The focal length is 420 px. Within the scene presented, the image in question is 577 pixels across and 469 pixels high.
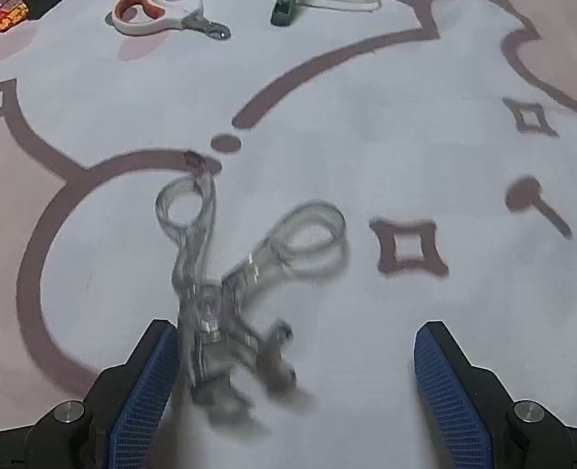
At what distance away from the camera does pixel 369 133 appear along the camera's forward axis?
0.174m

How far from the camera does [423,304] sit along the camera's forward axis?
132 mm

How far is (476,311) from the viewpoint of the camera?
13.0 cm

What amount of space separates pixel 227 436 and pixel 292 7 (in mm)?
223

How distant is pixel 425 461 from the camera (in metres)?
0.105

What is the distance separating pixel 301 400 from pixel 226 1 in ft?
0.781

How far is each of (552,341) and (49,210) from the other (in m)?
0.198

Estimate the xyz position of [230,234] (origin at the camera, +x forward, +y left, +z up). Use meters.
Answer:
(0.148, 0.020, 0.000)

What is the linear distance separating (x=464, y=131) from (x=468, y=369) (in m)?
0.121

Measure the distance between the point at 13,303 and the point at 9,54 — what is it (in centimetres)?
20.3

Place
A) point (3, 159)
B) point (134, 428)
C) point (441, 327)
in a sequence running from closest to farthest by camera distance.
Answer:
point (134, 428)
point (441, 327)
point (3, 159)

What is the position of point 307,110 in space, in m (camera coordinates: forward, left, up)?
(0.182, -0.008, 0.055)

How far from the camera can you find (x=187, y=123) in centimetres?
18.0

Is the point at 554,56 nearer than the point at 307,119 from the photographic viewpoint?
No

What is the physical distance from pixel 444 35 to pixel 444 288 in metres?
0.165

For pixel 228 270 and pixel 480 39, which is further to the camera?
pixel 480 39

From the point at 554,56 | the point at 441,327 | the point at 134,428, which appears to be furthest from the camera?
the point at 554,56

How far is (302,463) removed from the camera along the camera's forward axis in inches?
4.22

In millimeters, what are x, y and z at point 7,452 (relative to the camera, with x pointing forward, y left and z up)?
(66, 59, -47)

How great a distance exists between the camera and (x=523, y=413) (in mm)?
73

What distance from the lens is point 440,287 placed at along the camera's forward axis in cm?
13.5

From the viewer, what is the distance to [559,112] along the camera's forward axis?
0.183 meters

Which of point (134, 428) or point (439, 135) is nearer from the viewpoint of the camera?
point (134, 428)
